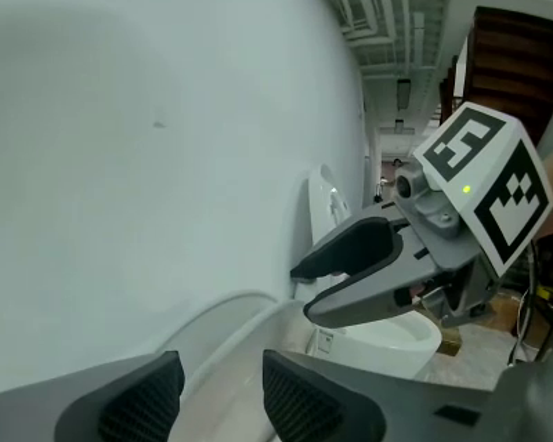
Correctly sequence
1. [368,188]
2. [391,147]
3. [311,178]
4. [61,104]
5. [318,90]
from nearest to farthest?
[61,104], [311,178], [318,90], [368,188], [391,147]

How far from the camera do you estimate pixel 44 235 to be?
16.6 centimetres

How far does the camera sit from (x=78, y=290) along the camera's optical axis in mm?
202

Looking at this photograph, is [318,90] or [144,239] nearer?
[144,239]

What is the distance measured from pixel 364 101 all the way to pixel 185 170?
320.7 cm

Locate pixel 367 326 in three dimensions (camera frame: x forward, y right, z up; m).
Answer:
(0.794, 0.386, -0.413)

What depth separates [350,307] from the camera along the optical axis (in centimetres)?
13.4

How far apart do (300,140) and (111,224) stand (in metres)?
0.80

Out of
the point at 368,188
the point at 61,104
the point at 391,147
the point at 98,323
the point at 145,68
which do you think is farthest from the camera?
the point at 391,147

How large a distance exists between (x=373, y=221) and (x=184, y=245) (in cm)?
33.5

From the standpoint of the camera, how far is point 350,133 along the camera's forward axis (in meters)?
1.87

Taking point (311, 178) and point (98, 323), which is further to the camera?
point (311, 178)

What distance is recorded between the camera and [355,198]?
2305 millimetres

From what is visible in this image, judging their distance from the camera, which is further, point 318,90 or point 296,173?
point 318,90

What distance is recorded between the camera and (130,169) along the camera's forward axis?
0.914 feet

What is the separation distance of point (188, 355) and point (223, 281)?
36.5cm

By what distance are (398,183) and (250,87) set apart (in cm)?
54.5

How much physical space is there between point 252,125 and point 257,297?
0.49 metres

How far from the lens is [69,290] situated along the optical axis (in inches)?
7.54

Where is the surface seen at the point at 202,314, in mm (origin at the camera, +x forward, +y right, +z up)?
(162, -62, -82)

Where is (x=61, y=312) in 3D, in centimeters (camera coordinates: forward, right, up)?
(17.6, -29.7, -12.6)

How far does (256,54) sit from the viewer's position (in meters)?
0.57

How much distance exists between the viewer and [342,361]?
73.1cm
